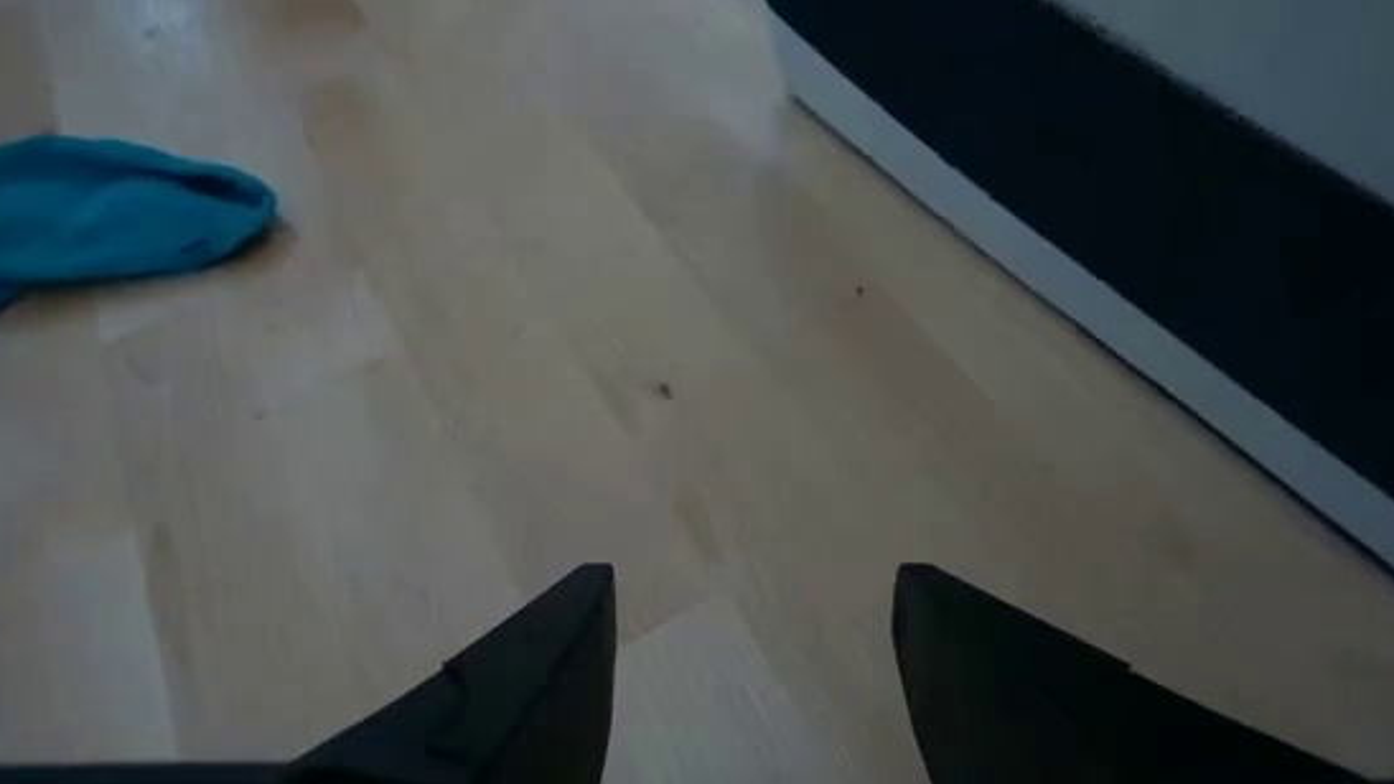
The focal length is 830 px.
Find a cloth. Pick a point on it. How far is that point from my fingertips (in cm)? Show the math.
Where the fingertips would meet: pixel (751, 595), depth ≈ 10.9 cm
Cloth: pixel (49, 210), depth ≈ 28.0 cm
Ahead = object depth − fingertip depth = 28.0 − 10.9 = 17.1 cm
Right of the fingertips ≈ -22.3 cm
Down from the fingertips ≈ -10.2 cm
Straight-line distance = √(ahead² + right² + down²) = √(17.1² + (-22.3)² + (-10.2)²) = 29.9 cm
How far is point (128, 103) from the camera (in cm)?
36.0
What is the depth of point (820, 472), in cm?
22.0
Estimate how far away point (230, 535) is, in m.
0.230
